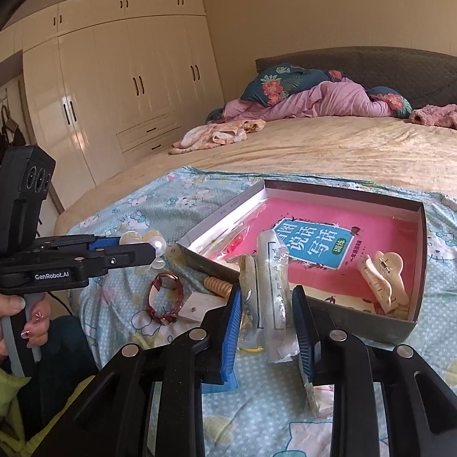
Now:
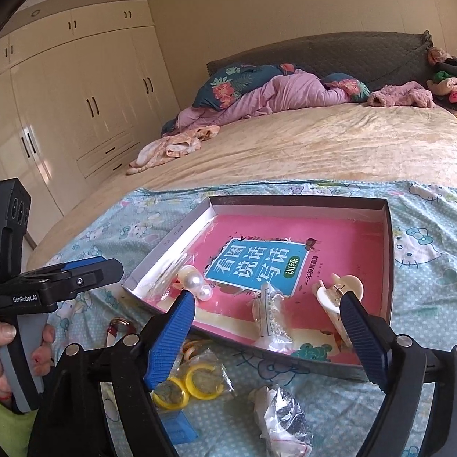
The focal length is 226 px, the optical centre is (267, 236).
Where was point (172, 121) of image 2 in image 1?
[219, 110]
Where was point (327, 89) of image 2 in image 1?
[372, 101]
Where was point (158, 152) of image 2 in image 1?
[203, 137]
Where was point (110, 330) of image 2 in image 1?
[154, 283]
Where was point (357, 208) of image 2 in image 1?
[397, 207]
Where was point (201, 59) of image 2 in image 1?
[251, 55]
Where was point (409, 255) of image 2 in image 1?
[437, 251]
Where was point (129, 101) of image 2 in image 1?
[175, 85]
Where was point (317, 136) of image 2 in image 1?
[361, 143]
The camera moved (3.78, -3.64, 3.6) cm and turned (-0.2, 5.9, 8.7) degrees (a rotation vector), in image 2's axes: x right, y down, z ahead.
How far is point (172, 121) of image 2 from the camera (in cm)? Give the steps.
Match in image 1: (219, 110)
Lens distortion: too large to triangulate
Depth ≈ 131.2 cm
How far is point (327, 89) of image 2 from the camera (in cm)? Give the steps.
Match in image 1: (372, 101)
Lens distortion: too large to triangulate
Depth ≈ 122.1 cm
